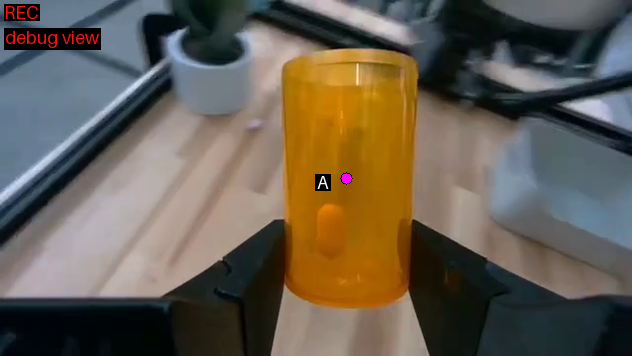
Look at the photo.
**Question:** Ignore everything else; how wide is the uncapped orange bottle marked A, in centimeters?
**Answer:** Around 3.7 cm, I'd say.

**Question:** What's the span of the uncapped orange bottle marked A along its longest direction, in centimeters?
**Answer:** Around 6.9 cm, longest side.

